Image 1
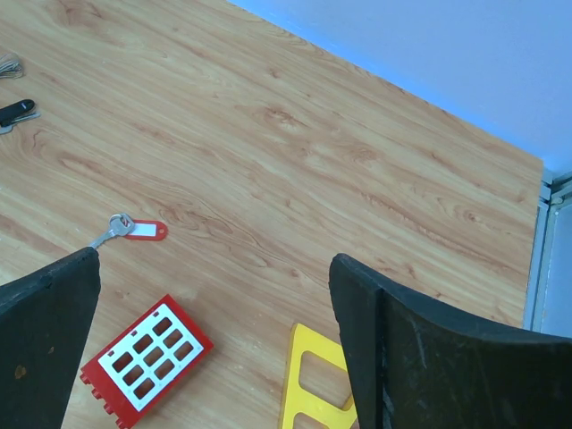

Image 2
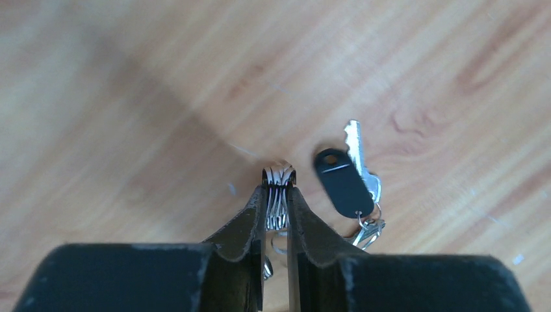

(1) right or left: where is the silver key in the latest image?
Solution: right
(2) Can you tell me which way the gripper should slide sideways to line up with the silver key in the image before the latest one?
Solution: left
